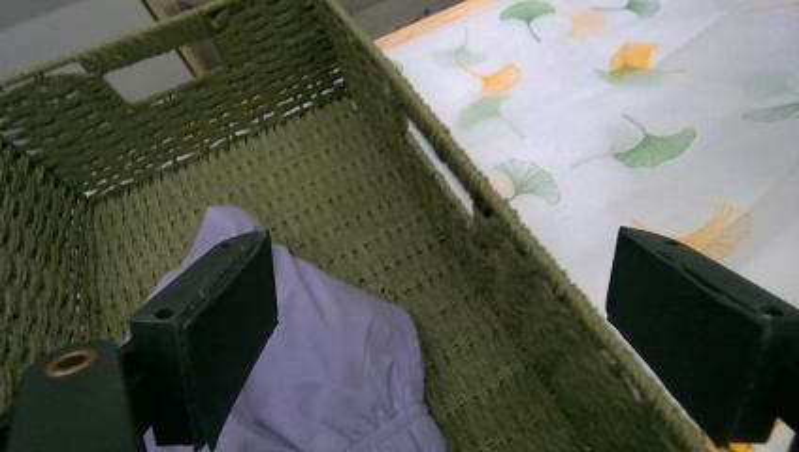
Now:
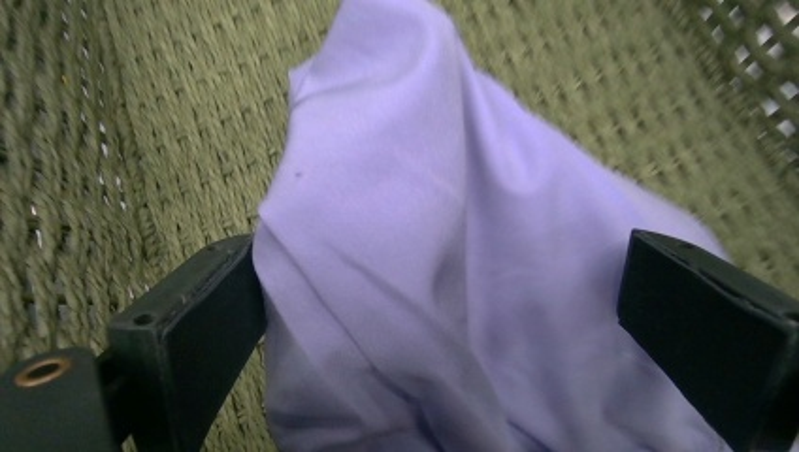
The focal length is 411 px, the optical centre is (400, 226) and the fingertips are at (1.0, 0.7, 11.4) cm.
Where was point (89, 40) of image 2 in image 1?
[80, 244]
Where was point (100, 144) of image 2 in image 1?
[75, 305]
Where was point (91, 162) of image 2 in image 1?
[66, 317]
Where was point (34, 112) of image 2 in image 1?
[39, 290]
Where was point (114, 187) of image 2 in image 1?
[78, 331]
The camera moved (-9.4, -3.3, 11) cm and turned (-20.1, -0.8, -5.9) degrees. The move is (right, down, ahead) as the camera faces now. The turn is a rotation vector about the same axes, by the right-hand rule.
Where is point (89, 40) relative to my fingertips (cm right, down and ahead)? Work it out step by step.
Match in image 1: (80, 244)
Lens distortion: small, but the point shifts too little to triangulate reliably
Depth: about 19.2 cm
Right of the camera: about -14.7 cm
Down from the camera: about -8.8 cm
From the fingertips = (right, down, depth) - fingertips = (-14.7, -8.8, 19.2) - (1.0, 0.7, 11.4) = (-15.7, -9.5, 7.8) cm
Would the fingertips close on that exact spot? no
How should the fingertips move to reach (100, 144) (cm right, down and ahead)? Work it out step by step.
Match in image 1: (75, 305)
Lens distortion: small, but the point shifts too little to triangulate reliably
Depth: about 17.3 cm
Right of the camera: about -12.8 cm
Down from the camera: about -3.5 cm
From the fingertips = (right, down, depth) - fingertips = (-12.8, -3.5, 17.3) - (1.0, 0.7, 11.4) = (-13.8, -4.2, 5.9) cm
Would the fingertips close on that exact spot? no
